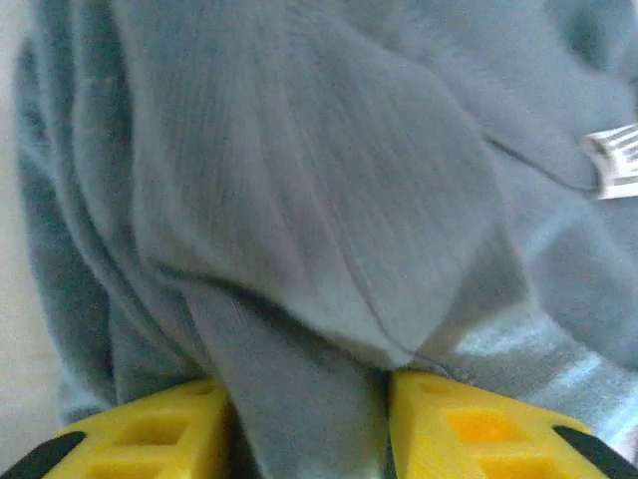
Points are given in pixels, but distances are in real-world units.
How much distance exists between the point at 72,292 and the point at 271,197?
4.2 cm

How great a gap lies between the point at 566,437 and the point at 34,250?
9.5 cm

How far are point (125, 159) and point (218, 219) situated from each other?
21 mm

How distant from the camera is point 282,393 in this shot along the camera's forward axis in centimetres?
7.1

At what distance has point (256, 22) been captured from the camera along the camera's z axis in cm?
7.2

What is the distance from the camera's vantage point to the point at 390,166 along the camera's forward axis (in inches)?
3.16

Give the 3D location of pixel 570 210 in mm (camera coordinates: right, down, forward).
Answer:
(78, -9, 117)

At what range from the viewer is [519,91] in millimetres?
111

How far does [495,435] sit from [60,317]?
3.28 inches

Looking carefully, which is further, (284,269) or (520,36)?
(520,36)

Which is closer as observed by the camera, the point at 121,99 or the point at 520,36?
the point at 121,99

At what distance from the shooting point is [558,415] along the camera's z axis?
0.07 m

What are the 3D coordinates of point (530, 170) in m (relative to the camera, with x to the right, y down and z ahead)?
(0.063, -0.020, 0.112)

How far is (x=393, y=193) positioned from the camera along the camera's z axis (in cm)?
8.0

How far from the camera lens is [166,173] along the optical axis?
0.228ft

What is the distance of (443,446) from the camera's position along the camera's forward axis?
2.34 inches
